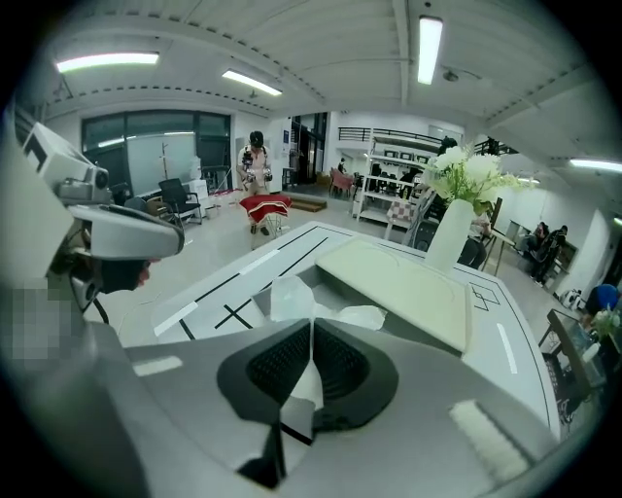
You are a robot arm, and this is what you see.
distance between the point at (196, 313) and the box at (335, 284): 9.6 inches
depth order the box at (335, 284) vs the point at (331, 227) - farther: The point at (331, 227)
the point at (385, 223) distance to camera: 124.2 inches
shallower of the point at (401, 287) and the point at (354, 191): The point at (401, 287)
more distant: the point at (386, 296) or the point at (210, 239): The point at (210, 239)
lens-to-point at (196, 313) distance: 7.6 inches
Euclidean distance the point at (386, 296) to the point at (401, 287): 1.4 inches
